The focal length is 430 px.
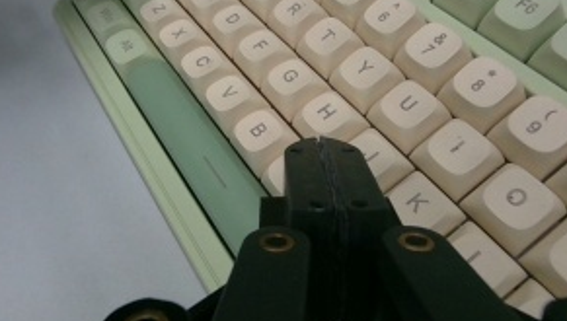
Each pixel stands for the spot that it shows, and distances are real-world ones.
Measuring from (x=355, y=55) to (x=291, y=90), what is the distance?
0.023 metres

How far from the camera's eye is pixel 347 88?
13.2 centimetres

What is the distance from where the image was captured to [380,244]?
0.069 m

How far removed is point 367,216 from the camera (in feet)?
0.240

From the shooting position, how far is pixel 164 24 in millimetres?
164

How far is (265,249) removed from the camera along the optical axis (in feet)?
0.221

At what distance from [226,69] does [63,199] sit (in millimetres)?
86

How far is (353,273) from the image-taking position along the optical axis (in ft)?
0.244

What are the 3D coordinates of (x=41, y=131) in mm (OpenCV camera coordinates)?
(-108, -13, 188)

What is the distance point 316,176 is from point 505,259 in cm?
5.2

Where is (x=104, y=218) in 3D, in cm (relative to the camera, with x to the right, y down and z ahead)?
(-6.8, 2.2, 16.1)

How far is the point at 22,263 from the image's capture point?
0.158 metres

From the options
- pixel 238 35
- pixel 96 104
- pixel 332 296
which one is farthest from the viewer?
pixel 96 104

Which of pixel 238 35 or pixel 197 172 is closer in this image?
pixel 197 172

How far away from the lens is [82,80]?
0.653 feet

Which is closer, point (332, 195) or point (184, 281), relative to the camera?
point (332, 195)

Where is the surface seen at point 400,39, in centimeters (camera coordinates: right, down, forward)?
(3.7, -3.8, 13.3)

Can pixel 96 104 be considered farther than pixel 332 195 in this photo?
Yes

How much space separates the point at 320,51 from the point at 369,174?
67 millimetres

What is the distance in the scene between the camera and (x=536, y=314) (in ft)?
0.305

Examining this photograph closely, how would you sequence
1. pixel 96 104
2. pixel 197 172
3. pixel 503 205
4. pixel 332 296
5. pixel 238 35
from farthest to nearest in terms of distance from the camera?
pixel 96 104 > pixel 238 35 > pixel 197 172 > pixel 503 205 > pixel 332 296

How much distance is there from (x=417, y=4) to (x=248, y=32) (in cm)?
6.0

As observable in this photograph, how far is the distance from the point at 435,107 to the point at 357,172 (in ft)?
0.154
